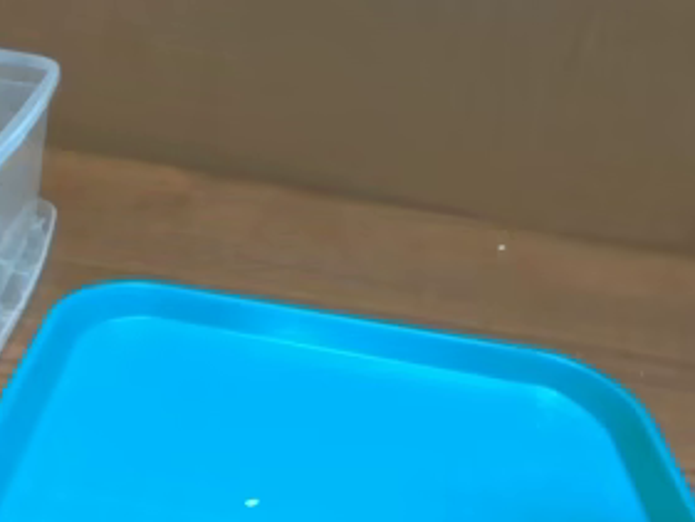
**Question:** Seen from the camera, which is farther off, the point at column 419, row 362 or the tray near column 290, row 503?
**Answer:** That's the point at column 419, row 362.

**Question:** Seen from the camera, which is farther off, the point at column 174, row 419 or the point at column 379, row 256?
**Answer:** That's the point at column 379, row 256.

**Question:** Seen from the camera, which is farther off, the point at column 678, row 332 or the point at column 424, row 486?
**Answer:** That's the point at column 678, row 332.

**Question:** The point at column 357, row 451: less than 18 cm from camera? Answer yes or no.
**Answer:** No.

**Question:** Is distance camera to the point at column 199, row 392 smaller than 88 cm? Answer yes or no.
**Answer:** Yes.

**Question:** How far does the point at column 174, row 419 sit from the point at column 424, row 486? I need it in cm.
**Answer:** That's roughly 11.4 cm.

